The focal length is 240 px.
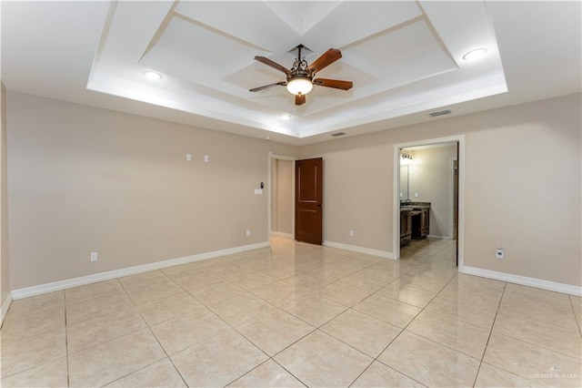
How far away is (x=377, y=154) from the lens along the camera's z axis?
5004 millimetres

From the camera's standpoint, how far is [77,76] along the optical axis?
266cm

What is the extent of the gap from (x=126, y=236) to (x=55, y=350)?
6.63ft

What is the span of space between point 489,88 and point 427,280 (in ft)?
9.00

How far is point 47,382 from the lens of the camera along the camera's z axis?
1695 mm

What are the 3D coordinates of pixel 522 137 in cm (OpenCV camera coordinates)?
(329, -81, 345)

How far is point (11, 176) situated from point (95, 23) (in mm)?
2533

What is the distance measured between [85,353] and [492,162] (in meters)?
5.36

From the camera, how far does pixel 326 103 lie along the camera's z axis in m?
4.30

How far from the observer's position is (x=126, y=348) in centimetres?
206

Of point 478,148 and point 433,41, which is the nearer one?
point 433,41

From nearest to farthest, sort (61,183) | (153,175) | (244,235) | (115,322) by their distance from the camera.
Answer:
(115,322) → (61,183) → (153,175) → (244,235)

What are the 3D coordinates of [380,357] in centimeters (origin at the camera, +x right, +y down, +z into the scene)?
(72, 131, 194)

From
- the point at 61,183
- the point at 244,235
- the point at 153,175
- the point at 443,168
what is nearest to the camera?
the point at 61,183

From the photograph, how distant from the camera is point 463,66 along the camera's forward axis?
2.92 metres

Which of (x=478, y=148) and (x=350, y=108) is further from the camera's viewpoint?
(x=350, y=108)

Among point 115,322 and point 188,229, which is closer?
point 115,322

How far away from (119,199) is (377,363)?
13.3ft

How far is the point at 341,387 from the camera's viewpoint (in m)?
1.65

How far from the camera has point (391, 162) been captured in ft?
15.7

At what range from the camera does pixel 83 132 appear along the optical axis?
3.46 meters

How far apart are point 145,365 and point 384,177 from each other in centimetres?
459

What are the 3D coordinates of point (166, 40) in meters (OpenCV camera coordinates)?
(-1.35, -1.67, 2.64)
